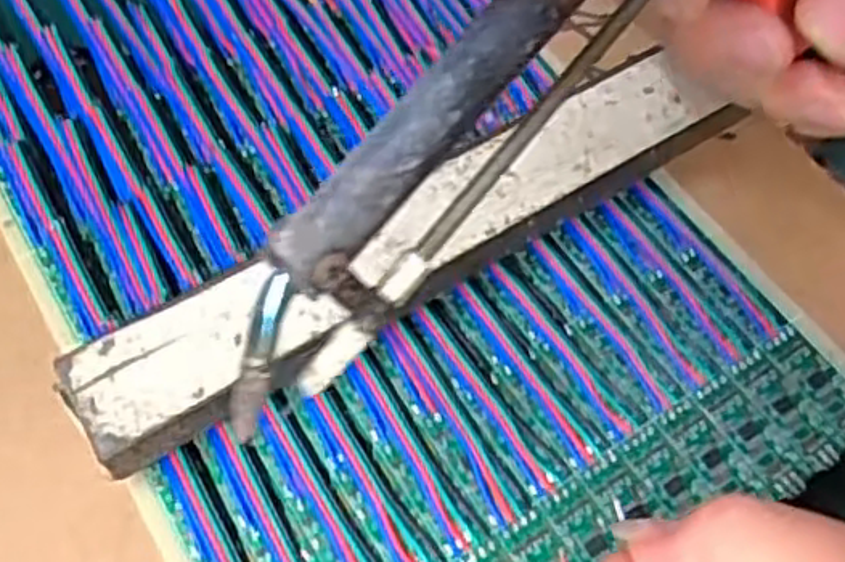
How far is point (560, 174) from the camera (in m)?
0.234
